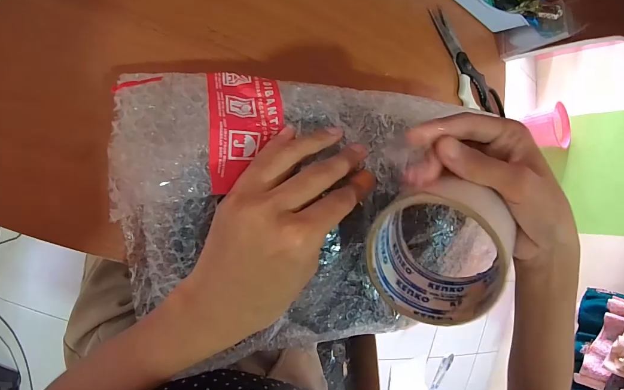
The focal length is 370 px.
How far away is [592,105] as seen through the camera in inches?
59.39

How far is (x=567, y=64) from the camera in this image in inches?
63.32

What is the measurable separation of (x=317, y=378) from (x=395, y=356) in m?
1.11

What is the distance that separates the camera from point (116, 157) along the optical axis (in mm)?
177

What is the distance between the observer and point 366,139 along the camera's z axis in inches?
9.50

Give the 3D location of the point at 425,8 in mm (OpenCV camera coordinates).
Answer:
(141, -229, 398)

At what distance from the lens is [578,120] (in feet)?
5.37

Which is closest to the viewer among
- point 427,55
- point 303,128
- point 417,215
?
point 303,128

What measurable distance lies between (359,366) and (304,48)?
773 mm

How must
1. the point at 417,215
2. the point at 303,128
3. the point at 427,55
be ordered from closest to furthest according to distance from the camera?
the point at 303,128
the point at 417,215
the point at 427,55

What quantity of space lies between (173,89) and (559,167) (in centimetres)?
198.6

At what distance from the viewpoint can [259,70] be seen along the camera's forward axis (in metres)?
0.30

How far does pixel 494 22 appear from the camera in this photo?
440 millimetres

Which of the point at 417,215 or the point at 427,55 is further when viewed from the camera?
the point at 427,55

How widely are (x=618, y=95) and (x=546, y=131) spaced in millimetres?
469

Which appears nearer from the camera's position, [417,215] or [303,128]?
[303,128]

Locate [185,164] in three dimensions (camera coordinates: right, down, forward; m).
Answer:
(-0.069, -0.016, 0.192)

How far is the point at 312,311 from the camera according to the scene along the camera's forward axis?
25.5cm

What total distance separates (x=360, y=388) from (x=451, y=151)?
0.80 meters

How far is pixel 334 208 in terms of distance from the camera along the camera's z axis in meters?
0.19

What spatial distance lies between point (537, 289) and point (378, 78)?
0.25 metres

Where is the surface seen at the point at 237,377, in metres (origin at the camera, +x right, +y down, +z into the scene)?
(-0.063, 0.155, 0.280)
